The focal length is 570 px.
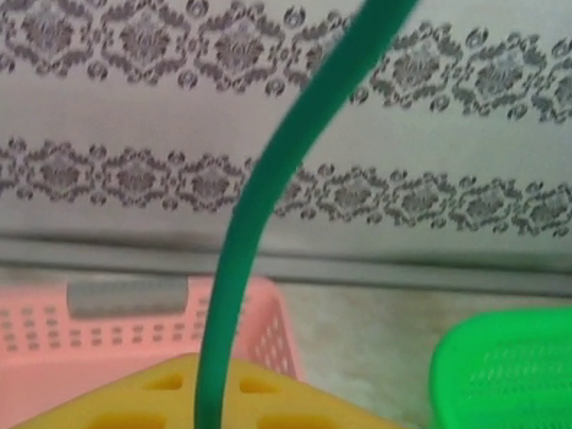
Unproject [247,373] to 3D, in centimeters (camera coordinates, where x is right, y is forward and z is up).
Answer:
(-0.6, 8.6, -2.4)

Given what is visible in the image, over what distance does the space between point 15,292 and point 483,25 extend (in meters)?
0.34

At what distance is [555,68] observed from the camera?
1.319ft

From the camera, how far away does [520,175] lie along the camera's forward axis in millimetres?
488

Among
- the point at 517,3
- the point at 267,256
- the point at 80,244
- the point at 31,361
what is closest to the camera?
the point at 517,3

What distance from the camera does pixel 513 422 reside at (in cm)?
46.9

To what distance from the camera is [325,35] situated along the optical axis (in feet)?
1.17

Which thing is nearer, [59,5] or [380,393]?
[59,5]

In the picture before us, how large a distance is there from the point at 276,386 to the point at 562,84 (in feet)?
1.31

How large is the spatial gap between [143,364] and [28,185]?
0.17 m

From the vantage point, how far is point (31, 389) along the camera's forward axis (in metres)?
0.39

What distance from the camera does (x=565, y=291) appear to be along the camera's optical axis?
0.59 metres

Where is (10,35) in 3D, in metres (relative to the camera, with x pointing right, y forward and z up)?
(-0.170, 0.326, 0.111)

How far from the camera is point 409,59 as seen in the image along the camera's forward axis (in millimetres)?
381

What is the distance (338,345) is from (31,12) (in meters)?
0.34

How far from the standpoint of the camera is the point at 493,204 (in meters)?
0.52
